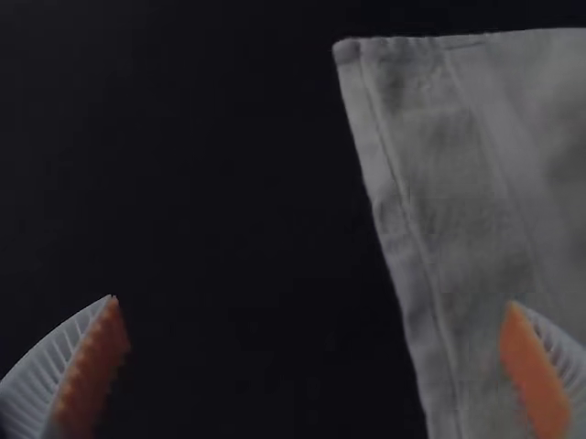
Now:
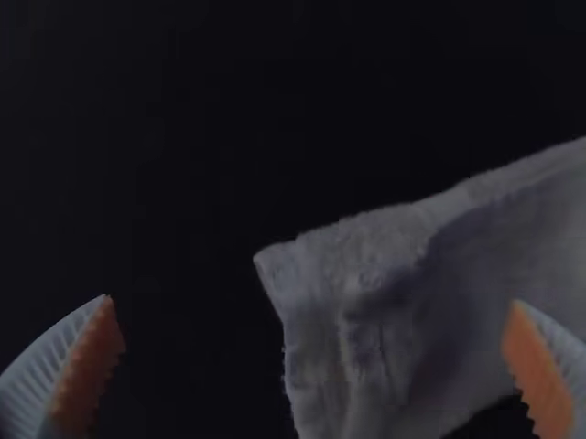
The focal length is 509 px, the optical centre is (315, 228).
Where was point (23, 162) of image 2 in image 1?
[160, 279]
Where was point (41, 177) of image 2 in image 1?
[184, 302]
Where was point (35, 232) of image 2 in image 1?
[177, 362]
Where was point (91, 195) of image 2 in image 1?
[244, 332]
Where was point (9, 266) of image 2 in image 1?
[146, 393]
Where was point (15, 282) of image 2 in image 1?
[153, 410]
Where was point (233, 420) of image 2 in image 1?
out of view
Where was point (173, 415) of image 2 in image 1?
out of view
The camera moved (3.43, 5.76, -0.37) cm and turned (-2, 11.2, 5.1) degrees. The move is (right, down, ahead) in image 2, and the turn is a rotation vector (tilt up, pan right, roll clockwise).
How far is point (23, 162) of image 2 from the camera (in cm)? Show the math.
Match in image 1: (160, 279)
Lens distortion: too large to triangulate
Depth ≈ 21.1 cm
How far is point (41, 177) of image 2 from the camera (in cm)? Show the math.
Match in image 1: (184, 302)
Lens distortion: too large to triangulate
Depth ≈ 21.0 cm
